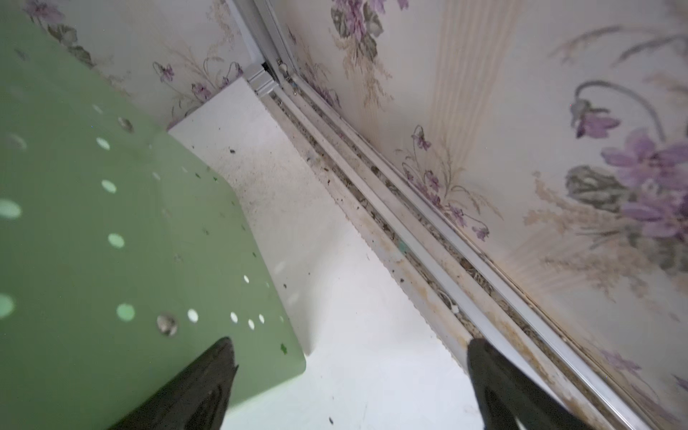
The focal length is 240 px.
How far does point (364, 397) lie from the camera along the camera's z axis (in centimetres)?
17.6

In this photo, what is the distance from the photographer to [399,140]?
24.5cm

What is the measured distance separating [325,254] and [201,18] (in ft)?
1.111

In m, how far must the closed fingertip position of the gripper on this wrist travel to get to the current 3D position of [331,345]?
0.109

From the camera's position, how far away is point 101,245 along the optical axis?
0.089m

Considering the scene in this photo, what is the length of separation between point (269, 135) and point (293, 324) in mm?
199

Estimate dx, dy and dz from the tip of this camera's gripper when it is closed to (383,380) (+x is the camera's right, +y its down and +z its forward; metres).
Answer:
(0.027, 0.063, 0.082)

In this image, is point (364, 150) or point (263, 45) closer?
point (364, 150)

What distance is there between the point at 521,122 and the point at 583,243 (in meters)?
0.078

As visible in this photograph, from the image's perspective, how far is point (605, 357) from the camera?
17.7 centimetres

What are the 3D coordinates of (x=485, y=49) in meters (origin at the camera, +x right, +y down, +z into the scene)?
(0.073, -0.080, 0.126)

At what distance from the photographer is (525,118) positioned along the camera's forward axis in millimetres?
129

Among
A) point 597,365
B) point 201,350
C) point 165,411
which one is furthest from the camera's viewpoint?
point 597,365

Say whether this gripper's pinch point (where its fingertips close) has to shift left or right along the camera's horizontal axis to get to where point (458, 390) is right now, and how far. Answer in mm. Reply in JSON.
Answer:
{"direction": "right", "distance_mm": 77}

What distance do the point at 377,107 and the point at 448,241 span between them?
0.476 ft

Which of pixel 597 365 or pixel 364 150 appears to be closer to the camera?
pixel 597 365

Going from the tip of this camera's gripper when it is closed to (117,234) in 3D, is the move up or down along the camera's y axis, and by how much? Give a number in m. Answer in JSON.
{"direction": "up", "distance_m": 0.043}

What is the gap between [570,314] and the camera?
0.602 ft

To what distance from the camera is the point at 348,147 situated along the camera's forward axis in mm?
311

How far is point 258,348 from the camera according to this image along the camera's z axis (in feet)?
0.465

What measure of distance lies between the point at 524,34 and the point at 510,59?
12 millimetres

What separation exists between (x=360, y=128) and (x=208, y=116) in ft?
0.669

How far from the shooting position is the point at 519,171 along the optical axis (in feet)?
0.492

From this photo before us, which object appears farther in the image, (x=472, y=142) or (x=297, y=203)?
(x=297, y=203)

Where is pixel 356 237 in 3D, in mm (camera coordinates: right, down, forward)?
(9, 20, 223)

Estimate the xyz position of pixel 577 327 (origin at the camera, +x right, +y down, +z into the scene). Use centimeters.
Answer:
(17.7, 8.1, 18.4)

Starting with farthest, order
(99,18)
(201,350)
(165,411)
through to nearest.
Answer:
(99,18) > (201,350) > (165,411)
